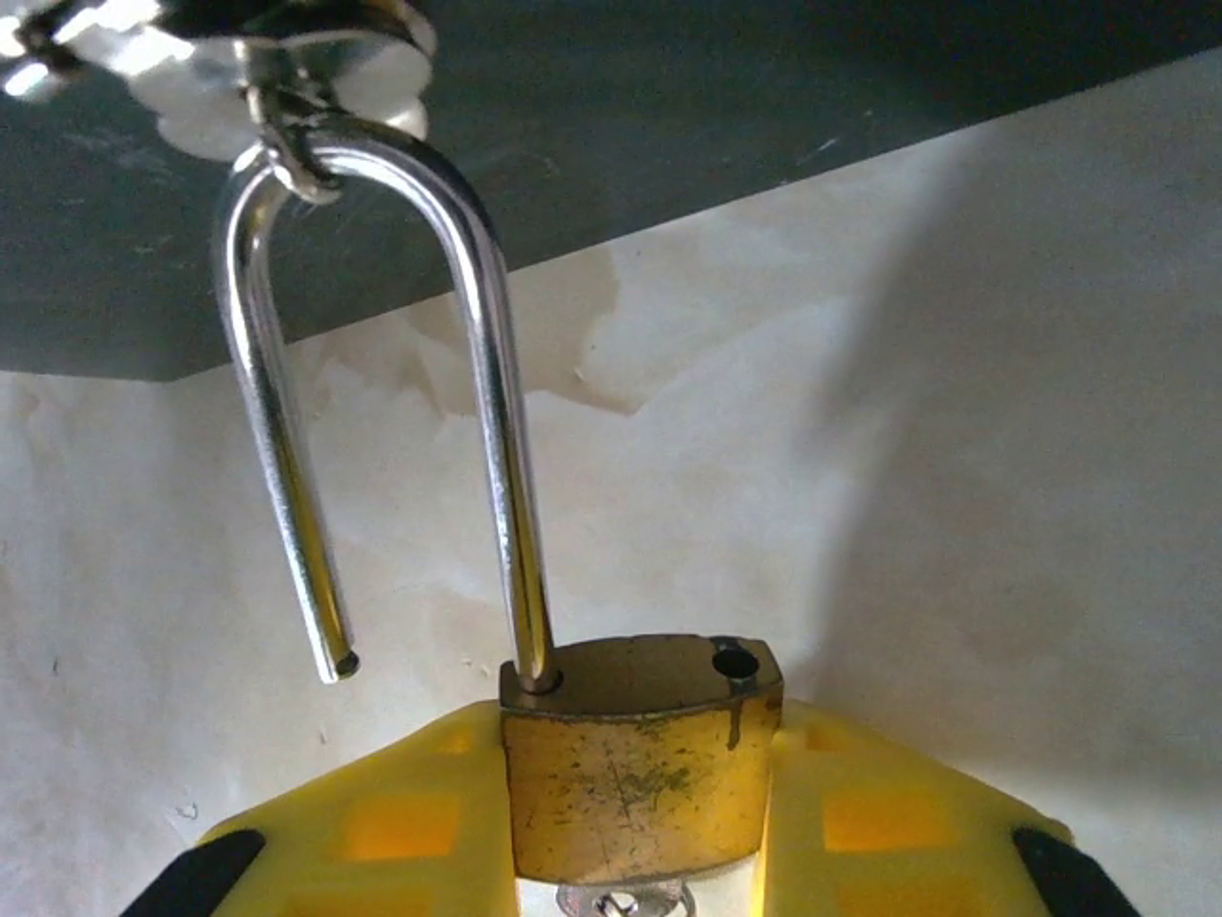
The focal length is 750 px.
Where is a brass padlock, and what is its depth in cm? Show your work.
Location: (638, 759)
Edge pixels: (637, 636), (655, 878)
Size in the image = √((655 − 637)² + (878 − 636)²) = 243 px
True size ≈ 2.7 cm
Distance from the camera = focal length × true size ÷ size in the image = 750 × 2.7 ÷ 243 = 8.3 cm
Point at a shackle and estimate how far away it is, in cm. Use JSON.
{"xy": [340, 144], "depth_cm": 5.9}
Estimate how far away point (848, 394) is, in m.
0.093
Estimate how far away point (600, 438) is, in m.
0.109
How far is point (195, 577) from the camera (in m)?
0.156
